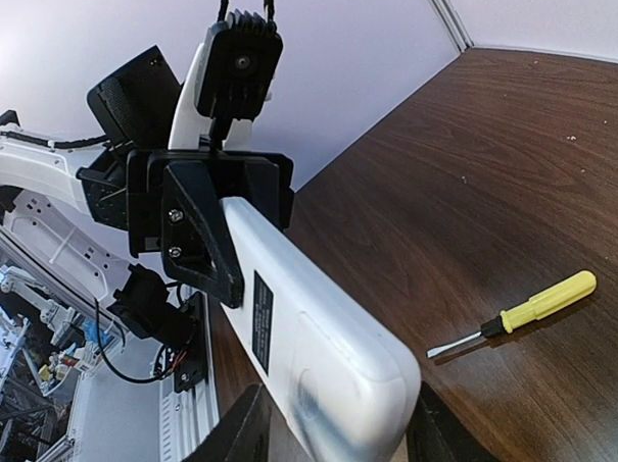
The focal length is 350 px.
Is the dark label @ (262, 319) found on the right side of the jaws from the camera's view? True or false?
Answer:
false
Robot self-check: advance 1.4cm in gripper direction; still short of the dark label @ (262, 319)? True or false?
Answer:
true
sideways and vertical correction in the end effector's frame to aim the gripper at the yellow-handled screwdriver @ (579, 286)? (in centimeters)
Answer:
right 18cm; down 5cm
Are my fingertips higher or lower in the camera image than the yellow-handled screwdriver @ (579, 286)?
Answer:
lower
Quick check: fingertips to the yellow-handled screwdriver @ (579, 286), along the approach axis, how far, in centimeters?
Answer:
about 11cm
